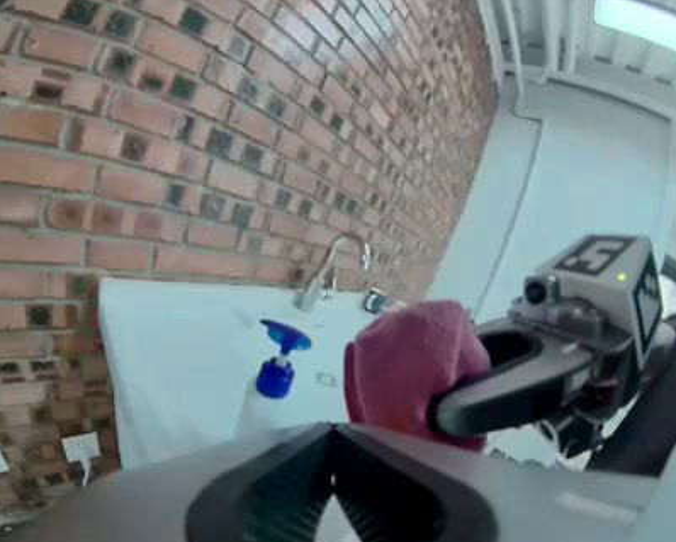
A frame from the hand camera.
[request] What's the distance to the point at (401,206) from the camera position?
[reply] 1078 millimeters.
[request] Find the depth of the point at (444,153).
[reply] 1228 millimeters.
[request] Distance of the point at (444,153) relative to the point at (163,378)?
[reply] 1429 millimeters.
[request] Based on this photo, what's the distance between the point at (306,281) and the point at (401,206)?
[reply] 559 millimeters.
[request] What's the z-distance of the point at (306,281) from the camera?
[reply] 793 millimeters.
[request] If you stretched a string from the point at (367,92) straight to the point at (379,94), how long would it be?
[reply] 61 millimeters.
